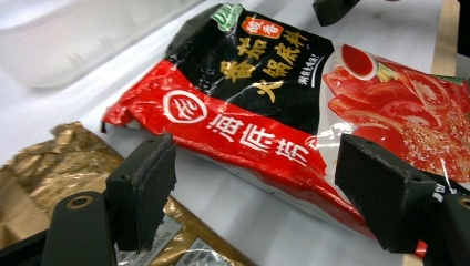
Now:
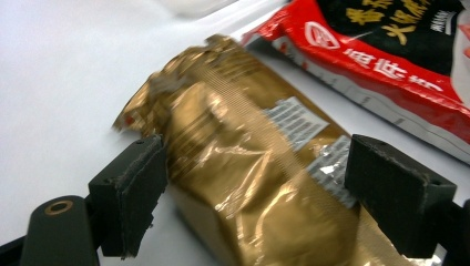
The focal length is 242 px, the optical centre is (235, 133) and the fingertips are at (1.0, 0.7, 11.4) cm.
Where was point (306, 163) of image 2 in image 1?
out of view
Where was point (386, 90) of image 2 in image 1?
[246, 170]
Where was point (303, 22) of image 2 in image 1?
[160, 97]
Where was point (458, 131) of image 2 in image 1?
[319, 204]
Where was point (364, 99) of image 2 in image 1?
[236, 172]
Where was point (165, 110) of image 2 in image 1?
out of view
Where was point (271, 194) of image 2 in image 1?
out of view
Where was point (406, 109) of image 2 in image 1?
[270, 185]
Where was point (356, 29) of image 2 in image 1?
[227, 88]
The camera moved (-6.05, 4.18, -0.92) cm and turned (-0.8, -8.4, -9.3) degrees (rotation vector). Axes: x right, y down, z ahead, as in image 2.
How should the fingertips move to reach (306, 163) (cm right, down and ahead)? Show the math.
Match in image 1: out of view, so can't triangulate
Depth: about 10.2 cm
Right of the camera = (x - centre x) * depth / focal length = (306 - 235) * 10.2 / 242 = 3.0 cm
Down from the camera = (y - centre y) * depth / focal length = (163 - 133) * 10.2 / 242 = 1.3 cm
From the fingertips = (right, down, depth) - fingertips = (3.0, 1.3, 10.2) - (1.0, 0.7, 11.4) = (2.0, 0.6, -1.2) cm
Between the fingers? maybe
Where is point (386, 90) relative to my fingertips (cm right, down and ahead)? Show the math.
Match in image 1: (246, 170)
Lens distortion: small
Corrected for the turn = (246, 170) rotated by (0.8, 8.4, 9.3) degrees = (276, 171)
Shift in x = 276 - 386 = -110 px
Pixels from centre = 276 - 235 = 41 px
Depth = (focal length * move right - pixels from centre * move ahead) / shift = (242 * (-6.05) - 41 * (-0.92)) / (-110) = (-1464.1 - (-37.72)) / (-110) = -1426.38 / (-110) = 13.0 cm
Right of the camera: about 8.3 cm
Down from the camera: about -2.3 cm
From the fingertips = (right, down, depth) - fingertips = (8.3, -2.3, 13.0) - (1.0, 0.7, 11.4) = (7.3, -3.0, 1.6) cm
Between the fingers? no
